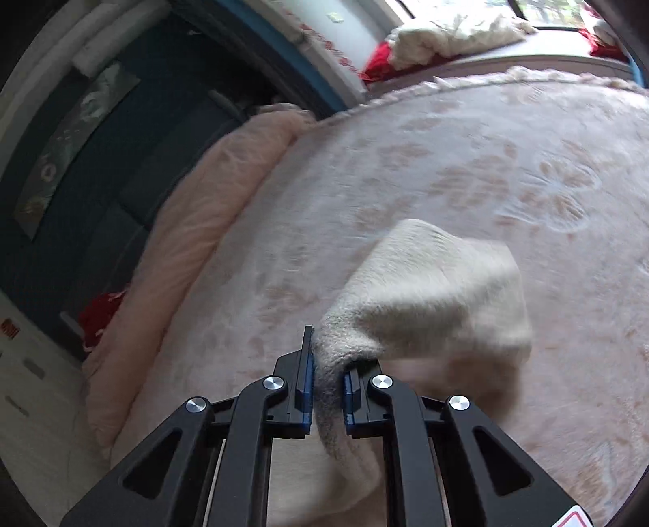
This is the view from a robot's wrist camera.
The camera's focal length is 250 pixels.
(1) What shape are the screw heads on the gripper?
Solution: The screw heads are round.
(2) How far away does the pink flower-patterned bedspread at (446, 170) sit from the point where this was shot? Tell me briefly.
Solution: Depth: 10.2 inches.
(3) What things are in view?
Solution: Bed, floral bedspread, cream cloth, gripper, window, red and white fabric
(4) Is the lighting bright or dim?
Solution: Fairly dim, brighter near the window
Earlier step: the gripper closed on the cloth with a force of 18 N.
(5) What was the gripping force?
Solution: 18 N
